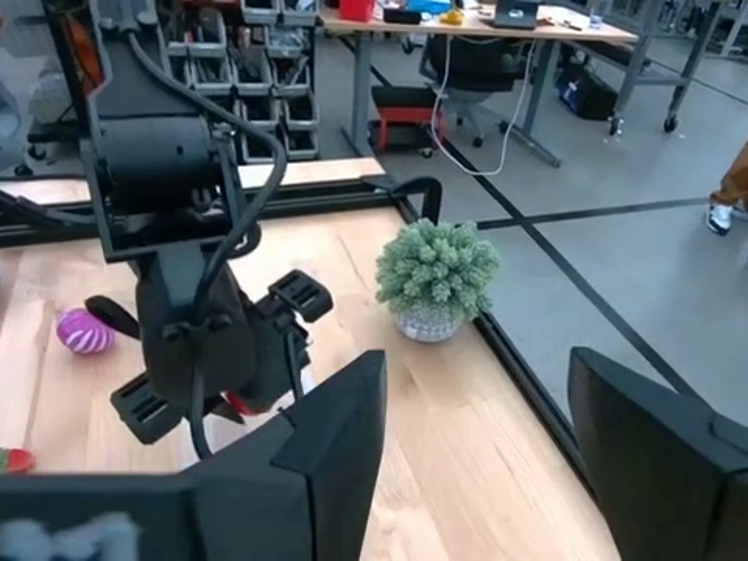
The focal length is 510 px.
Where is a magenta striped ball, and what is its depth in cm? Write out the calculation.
Pixel: (84, 334)
Opposite edges: (59, 315), (104, 350)
Size in pixels = √((104 - 59)² + (350 - 315)²) = 57 px
Physical size ≈ 5.7 cm
Depth = focal length × physical size / size in pixels = 510 × 5.7 / 57 = 51.0 cm
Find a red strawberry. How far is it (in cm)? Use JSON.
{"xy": [14, 460], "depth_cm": 43.7}
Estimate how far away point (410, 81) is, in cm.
390.1
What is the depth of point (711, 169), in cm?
342.4
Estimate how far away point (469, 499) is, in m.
0.480
